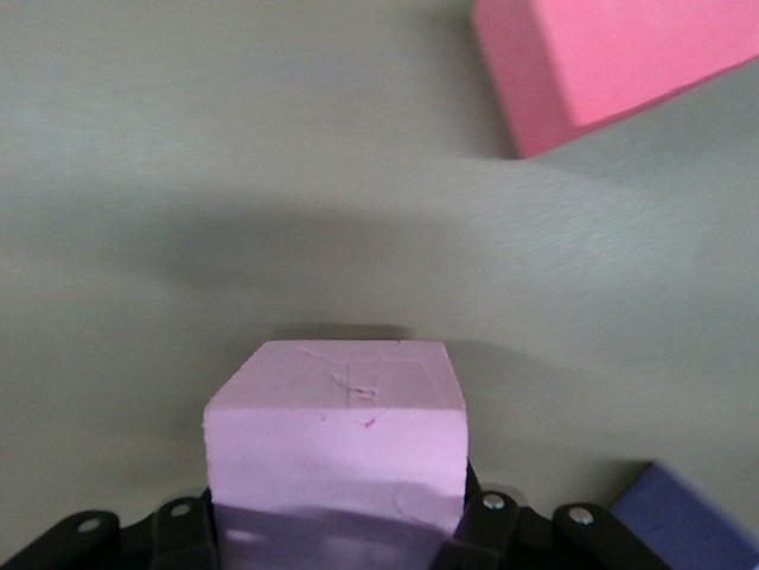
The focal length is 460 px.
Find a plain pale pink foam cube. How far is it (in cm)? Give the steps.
Position in the image: (336, 438)
Opposite edges: (208, 455), (466, 455)
Apparent size = 466 − 208 = 258 px
True size ≈ 6.2 cm
Distance = focal length × true size / apparent size = 460 × 6.2 / 258 = 11.1 cm
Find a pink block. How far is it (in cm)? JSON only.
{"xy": [575, 65], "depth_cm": 12.2}
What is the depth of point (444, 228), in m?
0.187
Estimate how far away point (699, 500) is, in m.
0.166
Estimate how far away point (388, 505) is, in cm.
11.0
